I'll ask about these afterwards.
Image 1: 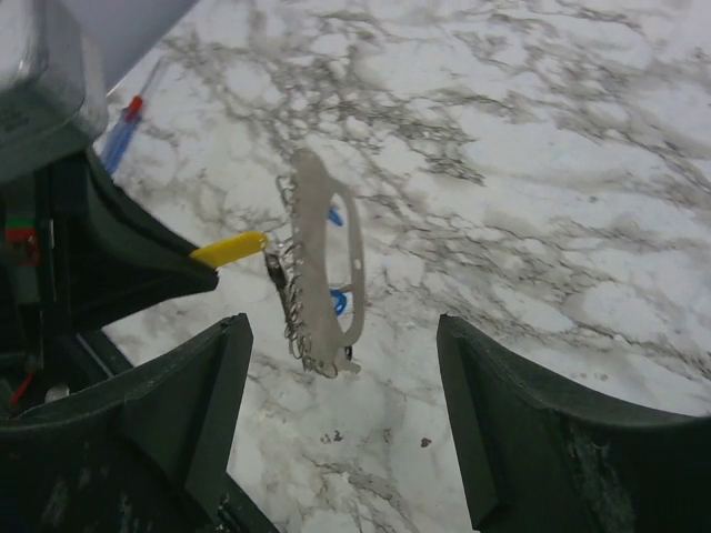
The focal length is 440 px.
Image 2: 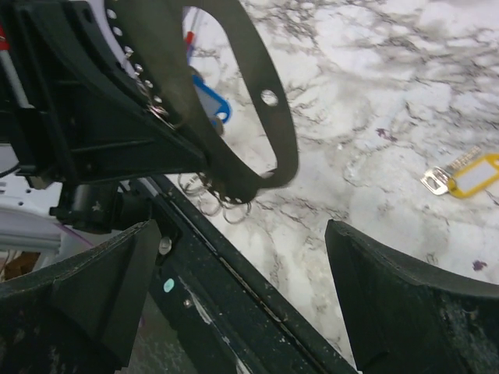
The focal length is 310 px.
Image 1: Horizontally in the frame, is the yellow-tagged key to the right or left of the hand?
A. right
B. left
B
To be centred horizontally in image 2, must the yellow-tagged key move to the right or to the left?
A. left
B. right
A
